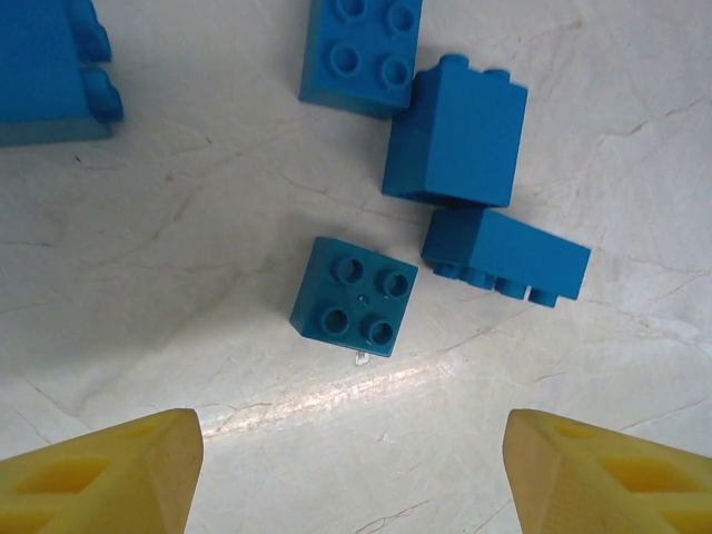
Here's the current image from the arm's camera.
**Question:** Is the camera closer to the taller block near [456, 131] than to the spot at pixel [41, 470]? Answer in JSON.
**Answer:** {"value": false}

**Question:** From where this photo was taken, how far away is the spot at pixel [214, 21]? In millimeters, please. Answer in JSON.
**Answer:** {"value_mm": 133}

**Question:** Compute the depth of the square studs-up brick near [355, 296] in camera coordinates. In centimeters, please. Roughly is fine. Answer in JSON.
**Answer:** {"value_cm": 14}

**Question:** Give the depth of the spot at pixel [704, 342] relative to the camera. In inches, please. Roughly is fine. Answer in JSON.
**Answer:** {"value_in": 9}

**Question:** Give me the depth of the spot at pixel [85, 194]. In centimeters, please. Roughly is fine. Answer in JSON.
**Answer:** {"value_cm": 13}

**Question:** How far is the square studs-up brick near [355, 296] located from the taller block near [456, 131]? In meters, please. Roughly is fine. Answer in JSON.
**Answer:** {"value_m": 0.06}

